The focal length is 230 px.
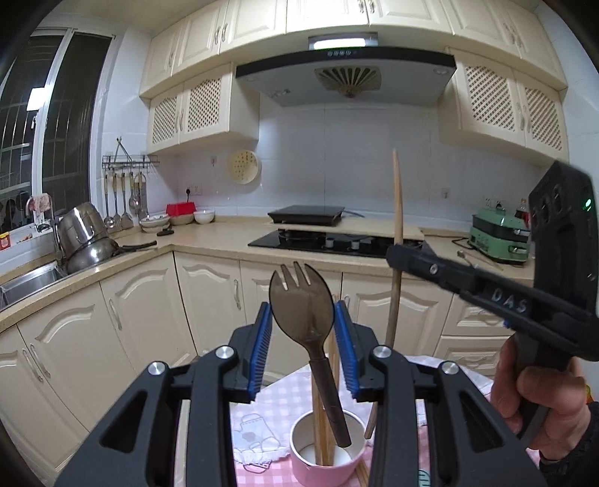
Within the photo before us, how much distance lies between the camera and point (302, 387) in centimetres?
35.9

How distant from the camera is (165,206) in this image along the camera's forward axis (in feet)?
5.056

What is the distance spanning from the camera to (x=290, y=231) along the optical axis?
1018mm

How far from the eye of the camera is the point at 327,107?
1.144 meters

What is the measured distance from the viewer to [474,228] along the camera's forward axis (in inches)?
34.66

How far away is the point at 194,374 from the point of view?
0.064m

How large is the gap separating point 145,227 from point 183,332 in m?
0.722

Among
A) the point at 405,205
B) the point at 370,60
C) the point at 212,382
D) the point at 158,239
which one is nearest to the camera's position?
the point at 212,382

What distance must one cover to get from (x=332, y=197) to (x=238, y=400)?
1.291 m

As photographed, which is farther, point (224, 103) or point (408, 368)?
point (224, 103)

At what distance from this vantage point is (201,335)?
113.9cm

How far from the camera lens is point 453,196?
1059 millimetres

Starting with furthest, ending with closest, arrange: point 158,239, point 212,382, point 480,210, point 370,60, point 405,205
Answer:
point 405,205 > point 158,239 > point 480,210 > point 370,60 > point 212,382

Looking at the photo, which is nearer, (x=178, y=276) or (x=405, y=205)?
(x=178, y=276)

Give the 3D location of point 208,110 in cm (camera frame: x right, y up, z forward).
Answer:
(-51.7, 77.7, 103.3)

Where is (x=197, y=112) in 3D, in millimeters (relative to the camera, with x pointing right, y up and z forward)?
(-606, 797, 1060)

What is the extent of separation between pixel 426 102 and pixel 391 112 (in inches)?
8.61

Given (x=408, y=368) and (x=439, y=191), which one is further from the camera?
(x=439, y=191)

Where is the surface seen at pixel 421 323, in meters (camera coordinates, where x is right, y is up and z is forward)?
(0.435, -0.262, 0.729)

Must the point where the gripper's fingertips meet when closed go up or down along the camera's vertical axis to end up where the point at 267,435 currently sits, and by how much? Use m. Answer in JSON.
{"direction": "down", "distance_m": 0.239}

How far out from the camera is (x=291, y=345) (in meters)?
0.939

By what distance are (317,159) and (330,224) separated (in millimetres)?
553

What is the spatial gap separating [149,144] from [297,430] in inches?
69.64

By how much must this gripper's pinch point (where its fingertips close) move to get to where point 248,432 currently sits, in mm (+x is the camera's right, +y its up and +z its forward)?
(-81, -238, 131)

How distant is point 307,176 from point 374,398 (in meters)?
1.326

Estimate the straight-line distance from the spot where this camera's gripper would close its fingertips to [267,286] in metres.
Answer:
0.778

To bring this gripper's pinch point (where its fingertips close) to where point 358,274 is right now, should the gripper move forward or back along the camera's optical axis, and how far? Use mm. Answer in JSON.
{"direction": "forward", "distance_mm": 627}
